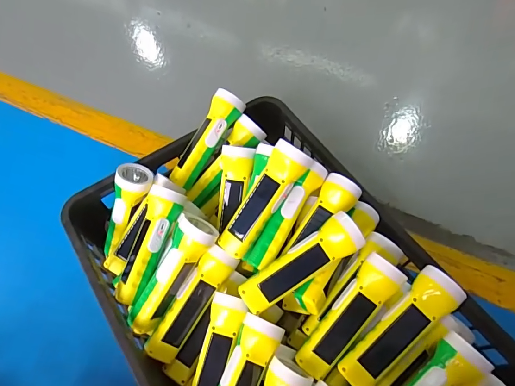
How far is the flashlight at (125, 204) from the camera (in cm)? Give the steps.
Edges: (152, 171), (104, 253)
Actual size ≈ 15.0 cm
Size in the image = √((152 - 104)² + (253 - 171)²) = 95 px
Focal length ≈ 350 px
Depth = focal length × actual size / size in the image = 350 × 15.0 / 95 = 55.3 cm
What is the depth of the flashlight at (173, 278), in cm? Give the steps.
Edges: (202, 218), (140, 335)
Actual size ≈ 17.6 cm
Size in the image = √((202 - 140)² + (335 - 218)²) = 132 px
Depth = focal length × actual size / size in the image = 350 × 17.6 / 132 = 46.7 cm
